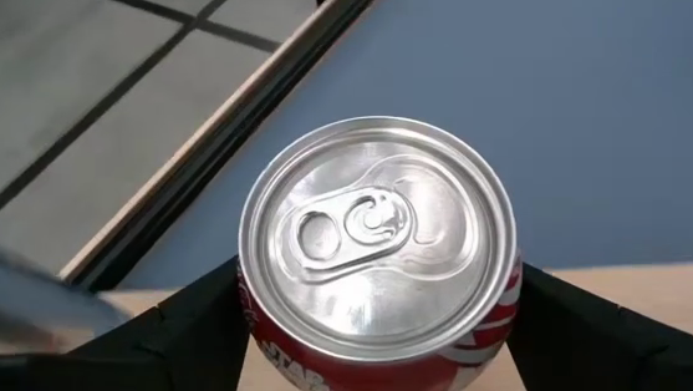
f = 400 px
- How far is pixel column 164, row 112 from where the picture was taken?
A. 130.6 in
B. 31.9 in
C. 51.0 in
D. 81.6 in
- C.
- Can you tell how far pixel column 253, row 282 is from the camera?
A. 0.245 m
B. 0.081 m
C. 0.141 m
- B.
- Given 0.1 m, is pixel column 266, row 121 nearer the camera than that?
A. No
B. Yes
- A.
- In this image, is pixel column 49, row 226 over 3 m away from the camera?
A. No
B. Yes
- A.
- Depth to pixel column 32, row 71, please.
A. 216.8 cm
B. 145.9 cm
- B.
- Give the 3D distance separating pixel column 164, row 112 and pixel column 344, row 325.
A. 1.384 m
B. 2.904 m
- A.
